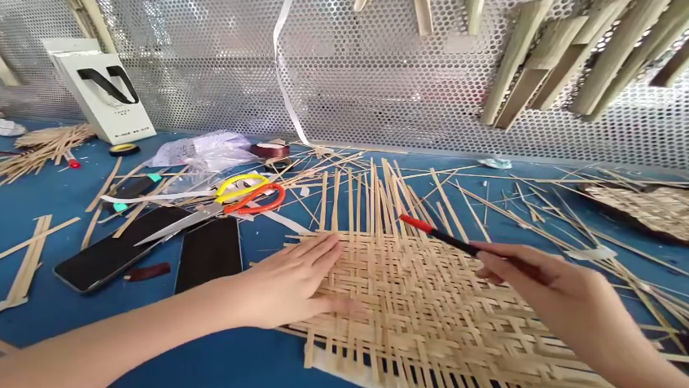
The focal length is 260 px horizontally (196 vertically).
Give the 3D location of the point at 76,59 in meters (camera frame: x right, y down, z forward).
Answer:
(-0.565, -0.372, 0.391)

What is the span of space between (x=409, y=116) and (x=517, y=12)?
0.295 m

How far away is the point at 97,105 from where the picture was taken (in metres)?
0.476

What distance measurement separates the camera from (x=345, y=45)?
52.7cm

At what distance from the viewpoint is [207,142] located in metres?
0.479

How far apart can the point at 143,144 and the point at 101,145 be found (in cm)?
12.4

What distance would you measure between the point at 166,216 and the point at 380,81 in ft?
1.972

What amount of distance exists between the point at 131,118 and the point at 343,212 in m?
0.647

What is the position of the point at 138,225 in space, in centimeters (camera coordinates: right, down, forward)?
(-30.5, 6.5, 34.5)

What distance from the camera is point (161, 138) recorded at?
25.71 inches

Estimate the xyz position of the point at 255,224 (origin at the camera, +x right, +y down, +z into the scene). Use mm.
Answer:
(-135, 62, 382)

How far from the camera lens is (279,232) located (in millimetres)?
372

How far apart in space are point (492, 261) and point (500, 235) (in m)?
0.150

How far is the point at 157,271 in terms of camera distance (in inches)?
11.88

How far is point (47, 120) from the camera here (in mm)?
779

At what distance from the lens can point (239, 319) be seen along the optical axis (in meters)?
0.233

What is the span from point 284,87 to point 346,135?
0.723 feet

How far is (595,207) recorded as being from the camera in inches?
20.10
